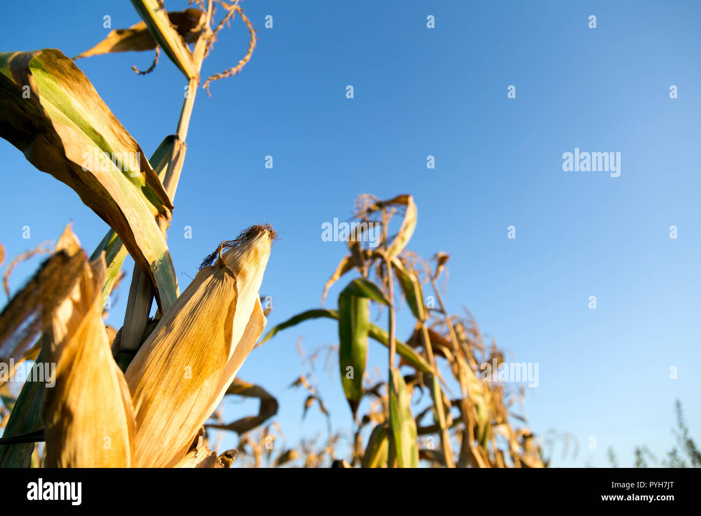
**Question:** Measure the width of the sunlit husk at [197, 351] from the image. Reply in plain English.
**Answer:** The sunlit husk at [197, 351] measures 83 mm across.

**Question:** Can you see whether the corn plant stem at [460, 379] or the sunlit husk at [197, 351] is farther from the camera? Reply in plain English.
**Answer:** Comparing the sunlit husk at [197, 351] and the corn plant stem at [460, 379], the more distant object is the corn plant stem.

